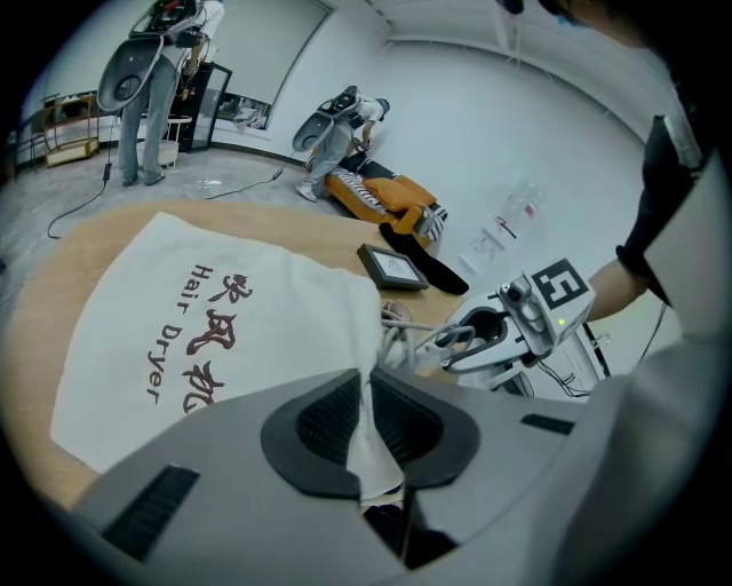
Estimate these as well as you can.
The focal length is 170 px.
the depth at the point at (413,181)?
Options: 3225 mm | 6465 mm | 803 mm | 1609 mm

1609 mm

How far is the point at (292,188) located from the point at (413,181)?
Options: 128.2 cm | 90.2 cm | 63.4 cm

128.2 cm

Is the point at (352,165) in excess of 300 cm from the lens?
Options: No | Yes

No

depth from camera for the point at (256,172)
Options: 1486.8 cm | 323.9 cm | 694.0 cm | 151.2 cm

151.2 cm

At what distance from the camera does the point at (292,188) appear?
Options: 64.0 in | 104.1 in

64.0 in

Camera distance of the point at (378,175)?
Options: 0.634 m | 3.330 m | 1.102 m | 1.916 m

1.916 m

